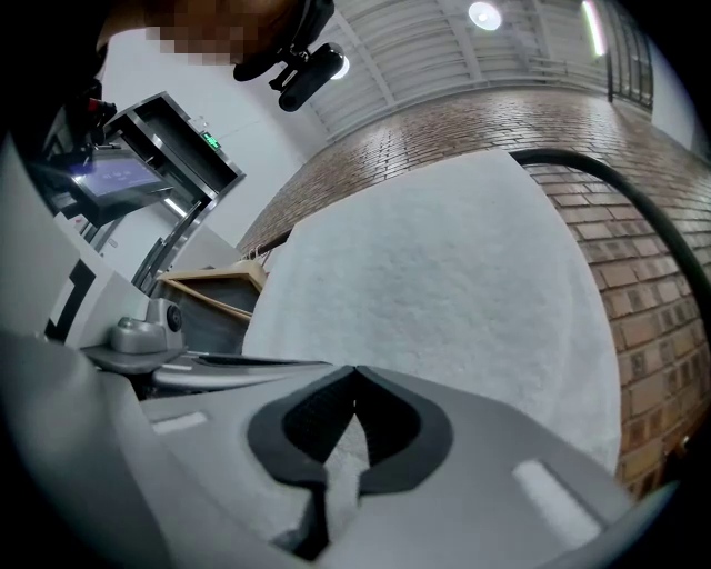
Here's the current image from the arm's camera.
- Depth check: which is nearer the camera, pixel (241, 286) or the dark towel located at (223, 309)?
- The camera can't see the dark towel from here.
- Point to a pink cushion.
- I can't answer that: there isn't a pink cushion in the photo.
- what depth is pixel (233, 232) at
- 185 centimeters.
